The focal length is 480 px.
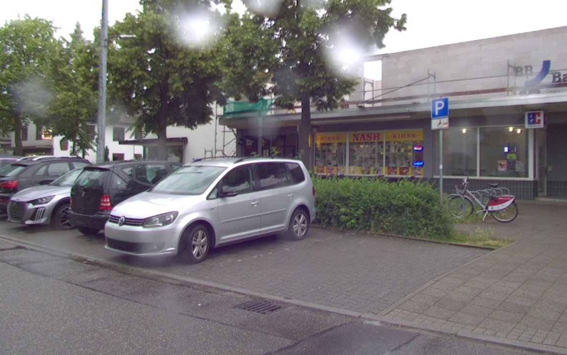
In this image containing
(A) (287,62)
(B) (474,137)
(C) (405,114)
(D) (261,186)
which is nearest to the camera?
(D) (261,186)

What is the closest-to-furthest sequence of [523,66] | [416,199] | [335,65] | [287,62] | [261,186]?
[261,186] → [416,199] → [335,65] → [287,62] → [523,66]

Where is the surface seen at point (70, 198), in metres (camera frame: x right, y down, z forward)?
(-4.27, 0.40, 9.73)

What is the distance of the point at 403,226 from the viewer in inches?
401

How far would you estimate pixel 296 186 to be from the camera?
9.66m

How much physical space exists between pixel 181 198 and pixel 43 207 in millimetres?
4886

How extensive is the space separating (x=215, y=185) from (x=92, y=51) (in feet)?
57.6

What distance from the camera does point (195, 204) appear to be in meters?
7.64

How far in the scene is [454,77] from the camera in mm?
19871

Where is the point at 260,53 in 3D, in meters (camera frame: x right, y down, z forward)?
(-0.76, -3.91, 15.51)

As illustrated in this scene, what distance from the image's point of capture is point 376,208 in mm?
10583

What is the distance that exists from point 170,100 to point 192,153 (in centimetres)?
1176

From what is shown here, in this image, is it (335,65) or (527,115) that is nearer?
(335,65)

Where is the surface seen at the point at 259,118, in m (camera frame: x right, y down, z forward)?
(-1.27, -3.02, 25.37)

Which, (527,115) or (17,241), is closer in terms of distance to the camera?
(17,241)

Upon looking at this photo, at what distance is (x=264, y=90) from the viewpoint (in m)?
19.2

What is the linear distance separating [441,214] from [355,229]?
1.83 m

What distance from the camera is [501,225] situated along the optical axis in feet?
39.3

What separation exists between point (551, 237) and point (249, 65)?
1015cm

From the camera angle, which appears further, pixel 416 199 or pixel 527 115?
pixel 527 115

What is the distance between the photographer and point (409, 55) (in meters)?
21.1

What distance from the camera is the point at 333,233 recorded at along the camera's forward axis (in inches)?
431

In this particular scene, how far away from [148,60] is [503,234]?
15.7 meters
